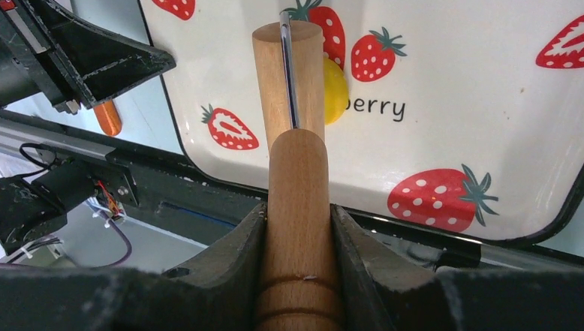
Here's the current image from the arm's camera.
What's the z-distance of point x=409, y=15 from the camera in cm? Roughly is fine. Answer in a sentence. That's 21 cm.
Please identify which of point x=581, y=49 and point x=173, y=144 is nearest the camera. Tell me briefly. Point x=581, y=49, it seems.
Tell me the distance from the viewpoint to point x=254, y=285. [cm] Roughly is fine. Answer in a sentence. I'd estimate 10 cm.
From where this photo was taken, how far away is point x=343, y=239 in cm? Roughly is fine. Tell me briefly. Looks like 10 cm.
What's the straight distance from point x=173, y=144 over to point x=254, y=285 in cm? Roughly is fine. Tell me briefly. 32 cm
How far is point x=343, y=239 located from point x=568, y=233 in cm? Roughly is fine. Tell me briefly. ~25 cm
